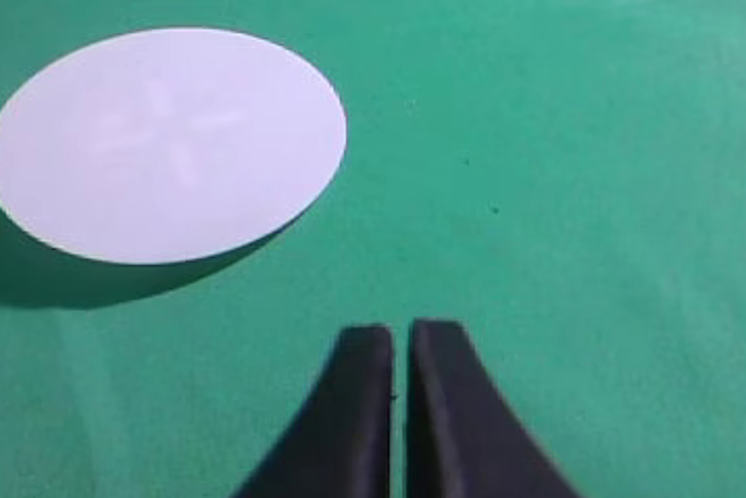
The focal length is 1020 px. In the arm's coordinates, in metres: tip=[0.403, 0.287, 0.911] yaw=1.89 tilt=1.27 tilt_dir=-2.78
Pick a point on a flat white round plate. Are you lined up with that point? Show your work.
Flat white round plate: pixel (167, 140)
Going straight down, the gripper lands: below the picture
Gap right in the picture ~ -0.090 m
Gap up in the picture ~ 0.195 m
Picture right, in the arm's axes = (cos(yaw), sin(yaw)) = (cos(1.89), sin(1.89)) = (-0.314, 0.949)
Picture up, in the arm's axes = (-sin(yaw), cos(yaw)) = (-0.949, -0.314)
Move = gap right * picture right + gap up * picture up = -0.090 * (-0.314, 0.949) + 0.195 * (-0.949, -0.314) = (-0.157, -0.147) m
Goal = tip + move = (0.403, 0.287) + (-0.157, -0.147) = (0.246, 0.140) m
Length of the move = sqrt((-0.157)**2 + (-0.147)**2) = 0.215 m
Lined up (within 0.02 m)? 0.215 >= 0.02, so no
